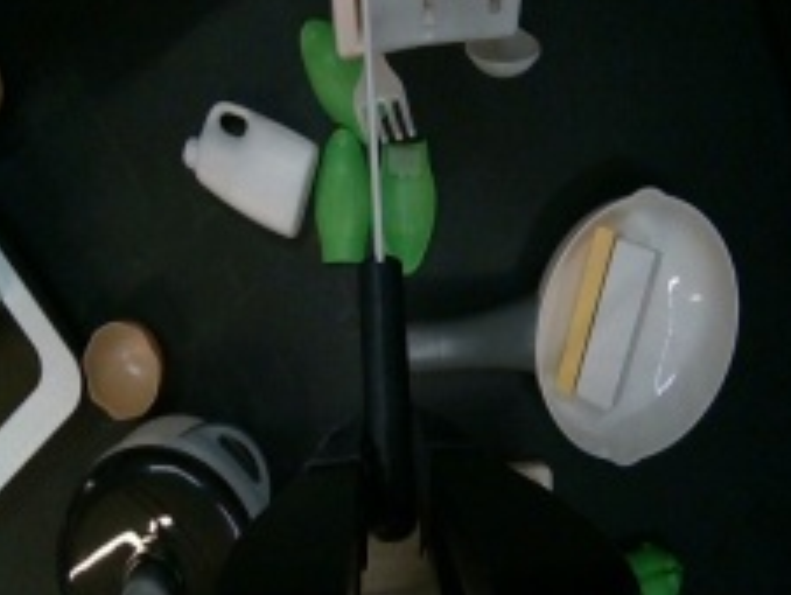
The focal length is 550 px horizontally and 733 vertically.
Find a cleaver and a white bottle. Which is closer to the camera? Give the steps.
Cleaver: pixel (390, 390), depth: about 12.4 cm
White bottle: pixel (257, 166), depth: about 28.9 cm
Comparison: 12.4 < 28.9
Closer: cleaver
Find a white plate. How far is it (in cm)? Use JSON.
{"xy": [642, 313], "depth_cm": 30.7}
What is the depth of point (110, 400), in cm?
31.4
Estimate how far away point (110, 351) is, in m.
0.31
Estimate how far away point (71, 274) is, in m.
0.32
